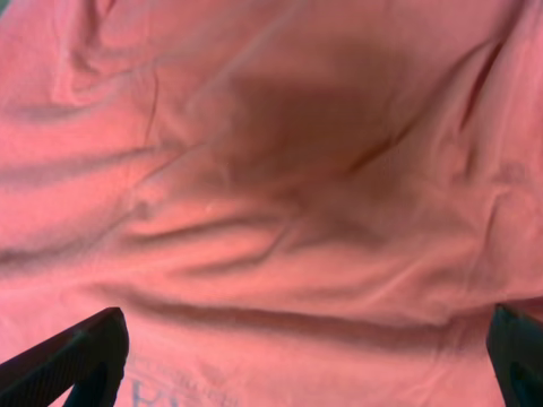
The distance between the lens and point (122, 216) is 241 millimetres.
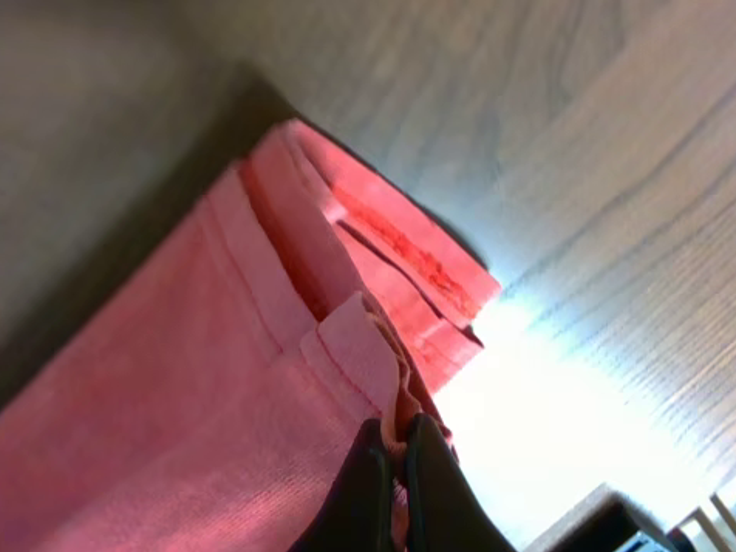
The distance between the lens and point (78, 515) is 196 millimetres.
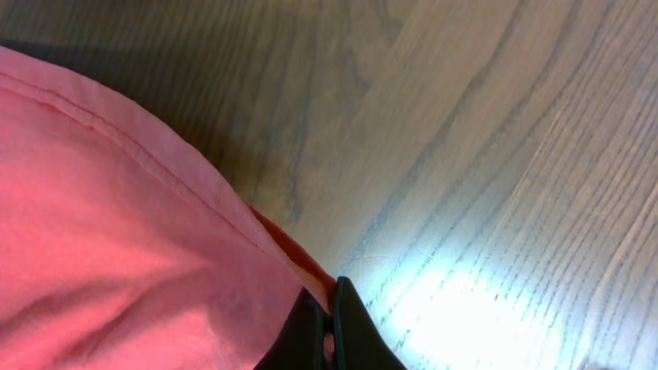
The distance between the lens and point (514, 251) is 184 millimetres.
